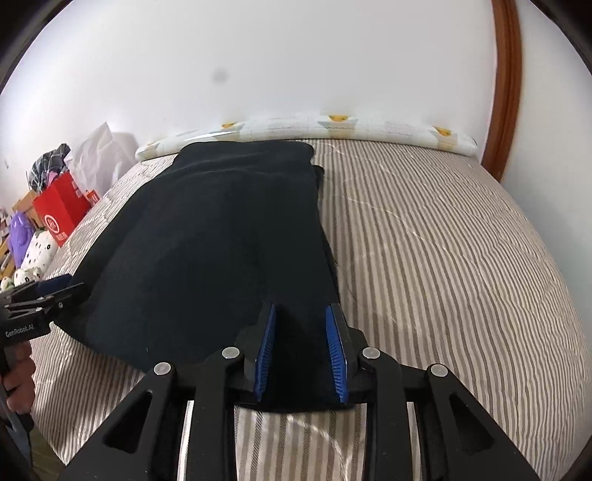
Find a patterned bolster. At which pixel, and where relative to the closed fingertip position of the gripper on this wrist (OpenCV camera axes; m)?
(333, 124), offset (0.073, -0.307, 0.304)

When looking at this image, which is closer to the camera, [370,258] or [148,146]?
[370,258]

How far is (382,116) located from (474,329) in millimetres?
499

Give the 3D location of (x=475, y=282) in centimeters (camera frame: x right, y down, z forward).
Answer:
(17.7, 3.1, 17.9)

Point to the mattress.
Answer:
[444,259]

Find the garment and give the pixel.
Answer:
(222, 229)

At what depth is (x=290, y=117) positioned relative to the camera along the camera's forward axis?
0.482 m

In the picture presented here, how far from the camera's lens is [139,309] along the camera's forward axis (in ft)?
0.433

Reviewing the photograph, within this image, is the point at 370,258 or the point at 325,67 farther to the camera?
the point at 325,67

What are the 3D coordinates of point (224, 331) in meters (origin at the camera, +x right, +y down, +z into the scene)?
(-0.044, 0.047, 0.125)

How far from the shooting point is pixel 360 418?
117 mm

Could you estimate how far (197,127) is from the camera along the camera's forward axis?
51.0cm

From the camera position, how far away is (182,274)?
5.92 inches

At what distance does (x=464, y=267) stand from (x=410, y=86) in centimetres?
46.2

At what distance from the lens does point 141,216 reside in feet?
0.703

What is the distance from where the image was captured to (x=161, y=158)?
45.3 cm

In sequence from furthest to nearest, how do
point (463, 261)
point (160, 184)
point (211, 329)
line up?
point (160, 184) > point (463, 261) > point (211, 329)

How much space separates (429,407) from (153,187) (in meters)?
0.328

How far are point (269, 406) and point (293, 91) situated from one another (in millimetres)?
588

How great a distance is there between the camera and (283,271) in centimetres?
15.1
